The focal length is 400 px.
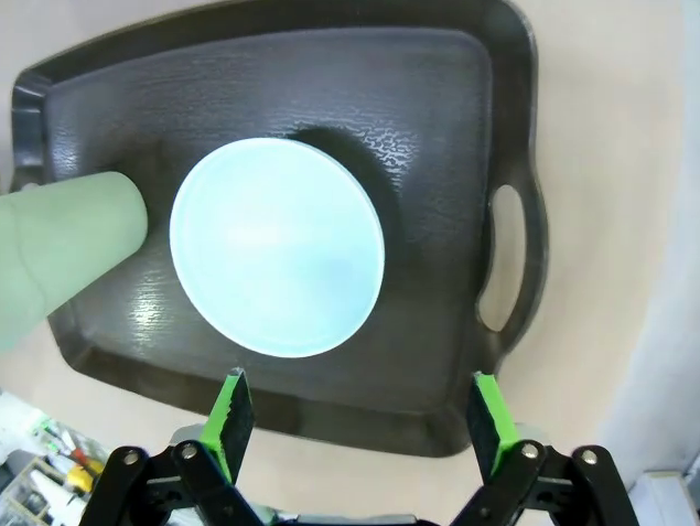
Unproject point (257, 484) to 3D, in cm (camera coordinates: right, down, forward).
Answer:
(-9.5, 22.5, 35.7)

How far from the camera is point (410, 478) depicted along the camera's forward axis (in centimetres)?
30.8

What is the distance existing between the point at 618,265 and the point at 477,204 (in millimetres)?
102

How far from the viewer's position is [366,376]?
10.74 inches

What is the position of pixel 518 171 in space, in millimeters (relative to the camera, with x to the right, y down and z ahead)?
(85, -47, 187)

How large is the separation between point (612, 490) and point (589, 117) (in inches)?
7.52

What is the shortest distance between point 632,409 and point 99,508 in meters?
1.692

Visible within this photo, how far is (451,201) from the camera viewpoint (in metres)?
0.218

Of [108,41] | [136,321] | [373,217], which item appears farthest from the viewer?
[136,321]

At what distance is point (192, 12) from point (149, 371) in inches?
11.24

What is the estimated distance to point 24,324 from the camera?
0.149 meters

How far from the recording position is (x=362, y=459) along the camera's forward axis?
12.21 inches

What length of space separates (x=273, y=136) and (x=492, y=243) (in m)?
0.139

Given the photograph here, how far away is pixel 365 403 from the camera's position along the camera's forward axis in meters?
0.282

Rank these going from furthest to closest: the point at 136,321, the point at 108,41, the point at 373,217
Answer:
the point at 136,321 → the point at 108,41 → the point at 373,217

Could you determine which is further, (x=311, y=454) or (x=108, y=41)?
(x=311, y=454)

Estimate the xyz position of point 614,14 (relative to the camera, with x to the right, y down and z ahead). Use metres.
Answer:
(0.150, -0.142, 0.159)

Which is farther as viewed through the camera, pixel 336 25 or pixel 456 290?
pixel 456 290

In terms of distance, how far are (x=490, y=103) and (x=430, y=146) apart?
0.134 ft

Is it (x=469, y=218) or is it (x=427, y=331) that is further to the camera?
(x=427, y=331)

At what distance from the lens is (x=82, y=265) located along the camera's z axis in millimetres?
195

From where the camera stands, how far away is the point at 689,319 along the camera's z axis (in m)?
1.025

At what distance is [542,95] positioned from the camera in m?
0.189
